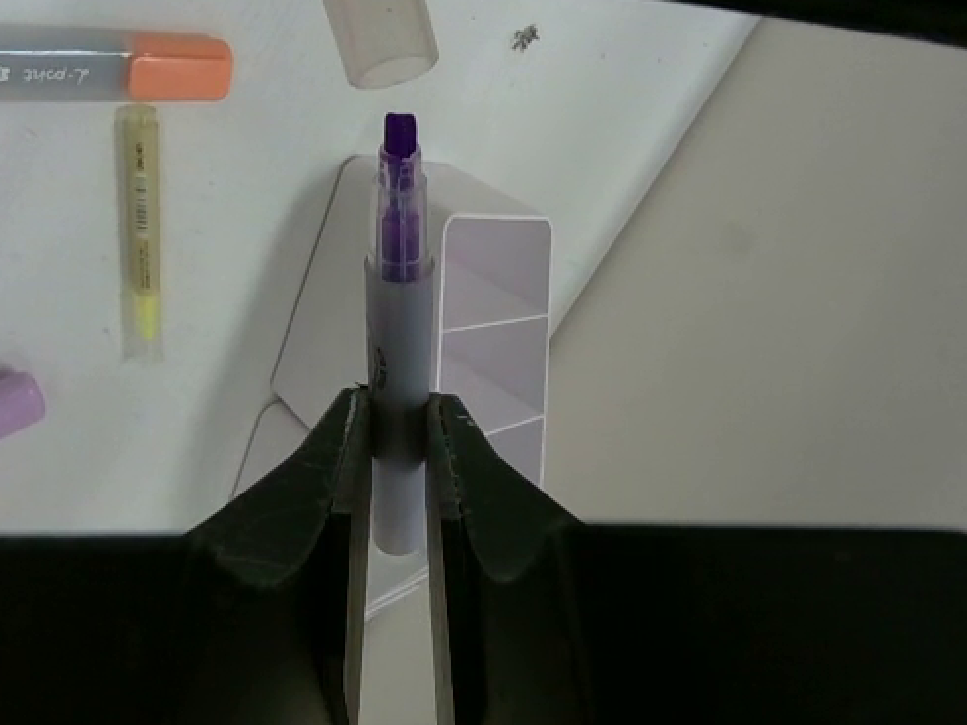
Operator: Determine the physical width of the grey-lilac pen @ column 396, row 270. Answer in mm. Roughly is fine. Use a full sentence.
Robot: A gripper closing on the grey-lilac pen @ column 396, row 270 needs an opening of about 10 millimeters.
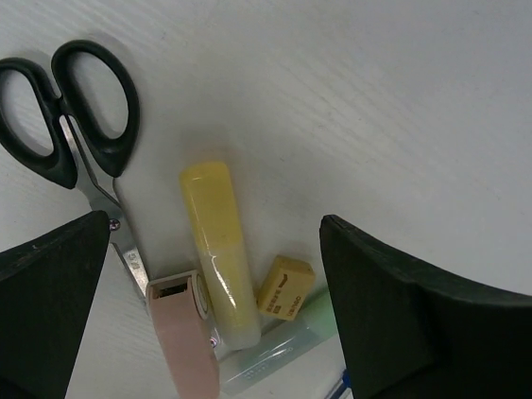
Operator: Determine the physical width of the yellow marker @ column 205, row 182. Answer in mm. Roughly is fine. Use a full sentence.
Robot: A gripper closing on the yellow marker @ column 205, row 182 needs an opening of about 23 millimeters.
